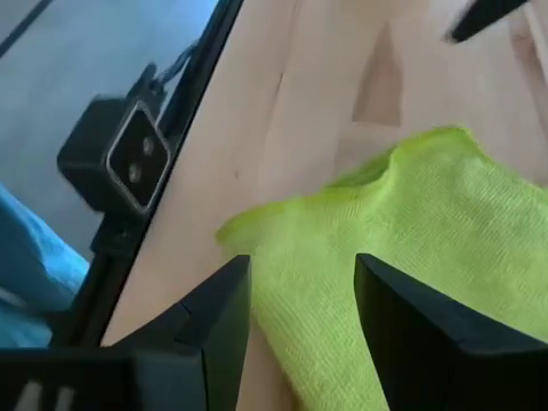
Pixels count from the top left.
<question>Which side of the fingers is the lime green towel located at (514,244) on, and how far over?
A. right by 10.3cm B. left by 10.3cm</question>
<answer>A</answer>
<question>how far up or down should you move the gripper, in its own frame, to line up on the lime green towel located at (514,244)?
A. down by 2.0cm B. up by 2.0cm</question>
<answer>A</answer>
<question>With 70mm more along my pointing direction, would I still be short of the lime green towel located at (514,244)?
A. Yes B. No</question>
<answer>B</answer>
